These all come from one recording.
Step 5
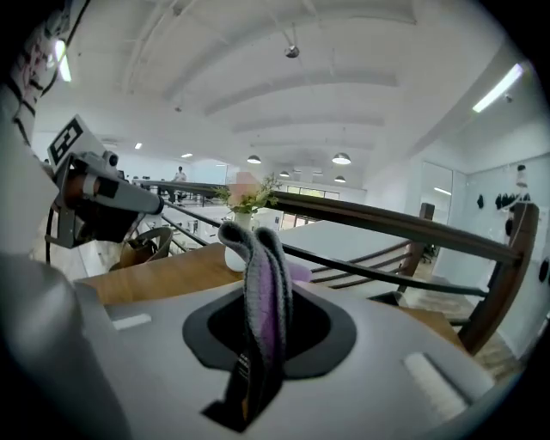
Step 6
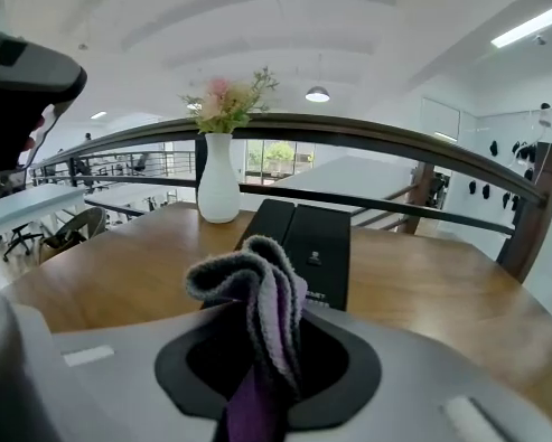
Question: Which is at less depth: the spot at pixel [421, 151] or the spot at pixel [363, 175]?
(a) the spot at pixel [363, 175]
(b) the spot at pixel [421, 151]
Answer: (b)

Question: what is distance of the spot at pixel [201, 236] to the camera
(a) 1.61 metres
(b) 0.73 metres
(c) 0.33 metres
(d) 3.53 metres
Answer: (c)

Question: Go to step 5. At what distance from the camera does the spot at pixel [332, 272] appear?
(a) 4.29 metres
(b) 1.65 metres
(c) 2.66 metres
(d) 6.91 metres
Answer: (b)

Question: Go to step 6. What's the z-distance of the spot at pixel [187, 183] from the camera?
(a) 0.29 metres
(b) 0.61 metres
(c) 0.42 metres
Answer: (b)

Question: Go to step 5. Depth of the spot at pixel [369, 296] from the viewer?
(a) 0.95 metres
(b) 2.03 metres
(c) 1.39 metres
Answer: (c)

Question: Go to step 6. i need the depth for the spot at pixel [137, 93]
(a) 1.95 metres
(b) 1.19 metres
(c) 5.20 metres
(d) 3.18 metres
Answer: (d)

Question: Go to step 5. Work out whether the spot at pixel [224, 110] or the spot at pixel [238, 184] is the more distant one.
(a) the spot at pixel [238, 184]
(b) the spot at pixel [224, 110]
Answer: (b)

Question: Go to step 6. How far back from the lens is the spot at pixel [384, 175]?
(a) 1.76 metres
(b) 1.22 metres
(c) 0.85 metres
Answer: (a)

